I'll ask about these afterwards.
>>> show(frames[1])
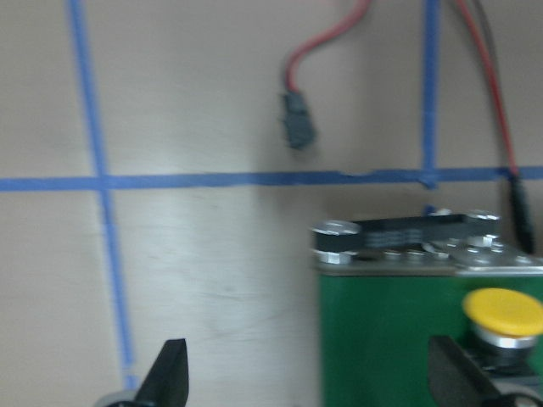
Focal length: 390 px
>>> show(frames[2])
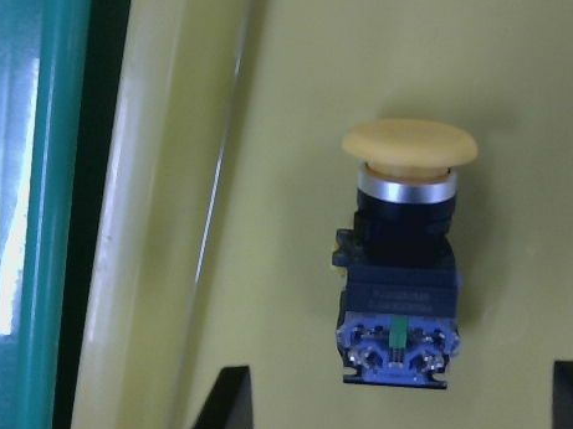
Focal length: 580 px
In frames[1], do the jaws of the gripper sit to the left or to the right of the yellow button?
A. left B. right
A
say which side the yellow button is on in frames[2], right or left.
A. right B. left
A
